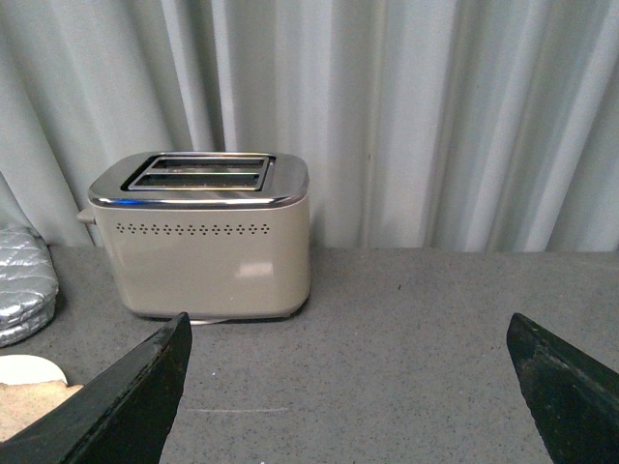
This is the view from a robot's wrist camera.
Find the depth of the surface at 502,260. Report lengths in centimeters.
63.4 centimeters
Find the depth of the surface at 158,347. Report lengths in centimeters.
8.2 centimeters
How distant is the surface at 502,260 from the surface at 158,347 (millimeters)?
654 millimeters
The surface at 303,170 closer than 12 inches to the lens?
No
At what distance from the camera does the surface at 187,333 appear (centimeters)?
9.7 centimeters
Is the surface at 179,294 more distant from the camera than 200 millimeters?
Yes
